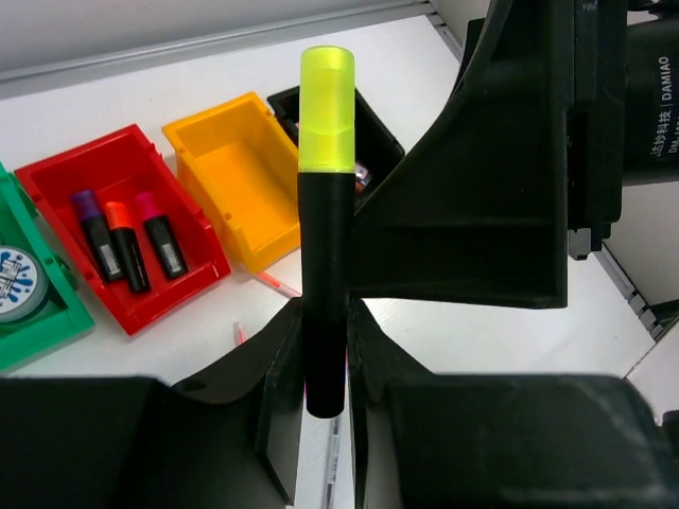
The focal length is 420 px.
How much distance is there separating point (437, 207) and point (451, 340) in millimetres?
454

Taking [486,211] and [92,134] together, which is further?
[92,134]

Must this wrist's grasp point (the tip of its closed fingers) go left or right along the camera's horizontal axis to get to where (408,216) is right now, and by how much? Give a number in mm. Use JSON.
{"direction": "right", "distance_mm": 27}

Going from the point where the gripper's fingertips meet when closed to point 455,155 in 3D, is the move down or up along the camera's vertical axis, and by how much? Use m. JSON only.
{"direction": "up", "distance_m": 0.048}

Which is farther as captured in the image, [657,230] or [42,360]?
[657,230]

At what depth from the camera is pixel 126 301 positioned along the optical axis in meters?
0.435

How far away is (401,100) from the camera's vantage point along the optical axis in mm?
670

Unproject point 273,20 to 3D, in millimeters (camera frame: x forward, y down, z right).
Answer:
(640, -363, -109)

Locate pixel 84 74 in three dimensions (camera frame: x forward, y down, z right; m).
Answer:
(0.515, -0.226, -0.324)

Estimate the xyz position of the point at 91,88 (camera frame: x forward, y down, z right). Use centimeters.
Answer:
(51.1, -20.7, -31.3)

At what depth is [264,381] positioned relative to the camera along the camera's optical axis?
0.075 meters

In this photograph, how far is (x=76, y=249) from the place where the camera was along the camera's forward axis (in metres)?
0.371

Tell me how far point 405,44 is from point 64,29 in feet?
1.665

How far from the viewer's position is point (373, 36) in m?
0.701

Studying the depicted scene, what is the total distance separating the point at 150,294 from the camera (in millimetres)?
447

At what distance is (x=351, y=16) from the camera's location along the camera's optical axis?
0.703 metres

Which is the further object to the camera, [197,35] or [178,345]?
[197,35]

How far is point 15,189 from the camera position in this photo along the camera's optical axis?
37.5cm

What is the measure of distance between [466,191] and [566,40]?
44 mm

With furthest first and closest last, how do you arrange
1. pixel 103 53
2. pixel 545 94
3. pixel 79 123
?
pixel 103 53 > pixel 79 123 > pixel 545 94

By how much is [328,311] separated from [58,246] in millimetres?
433

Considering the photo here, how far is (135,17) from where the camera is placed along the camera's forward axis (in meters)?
0.514

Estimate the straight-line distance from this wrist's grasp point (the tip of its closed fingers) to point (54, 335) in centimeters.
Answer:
35.3

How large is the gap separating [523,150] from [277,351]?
0.085m

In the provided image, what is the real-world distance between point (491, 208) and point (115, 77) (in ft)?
1.863

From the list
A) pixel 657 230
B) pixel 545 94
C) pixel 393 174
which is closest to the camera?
pixel 545 94

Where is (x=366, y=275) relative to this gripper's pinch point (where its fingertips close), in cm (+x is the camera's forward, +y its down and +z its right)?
(-0.9, -1.2, 1.4)
